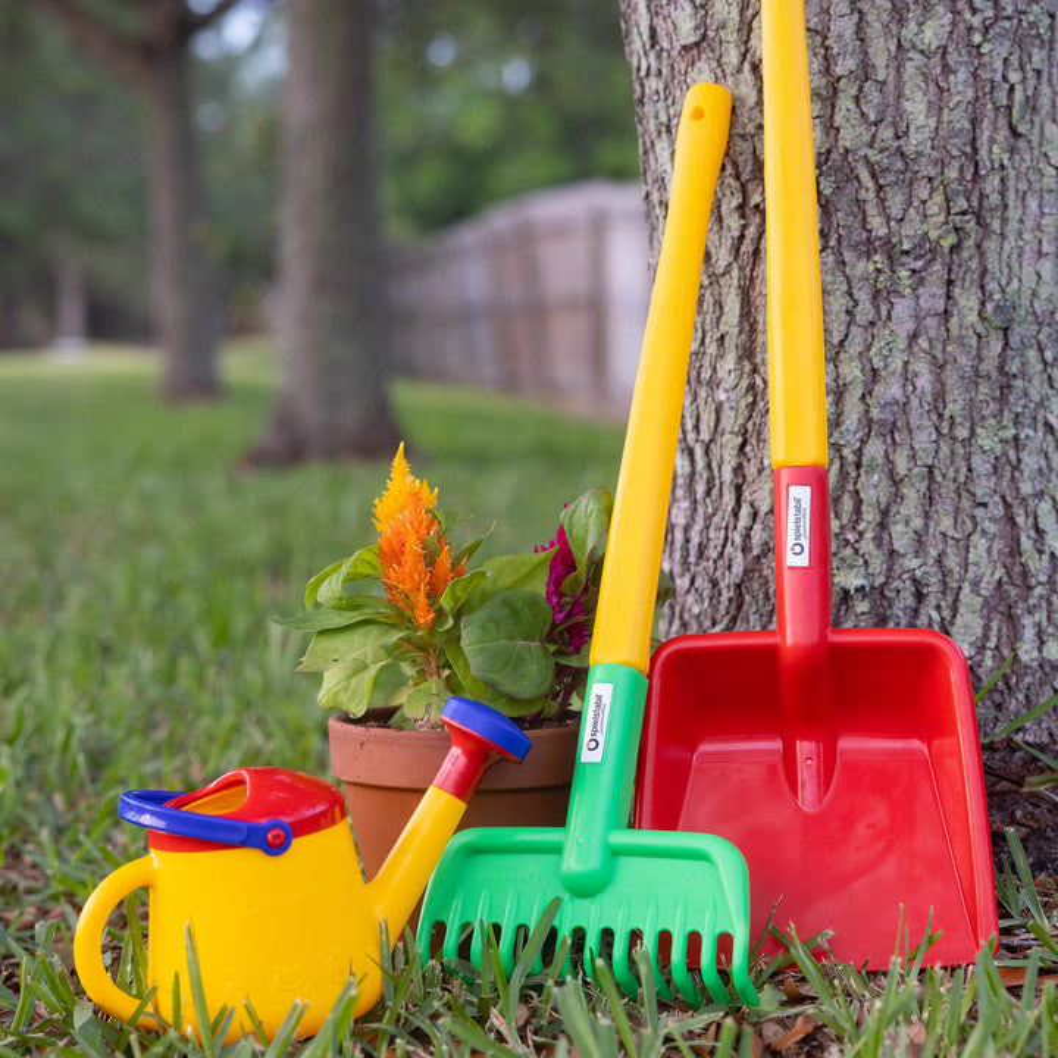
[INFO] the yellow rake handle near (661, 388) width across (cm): 3.1
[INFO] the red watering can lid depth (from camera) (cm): 105.2
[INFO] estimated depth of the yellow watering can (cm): 104.2
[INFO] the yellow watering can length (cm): 28.4
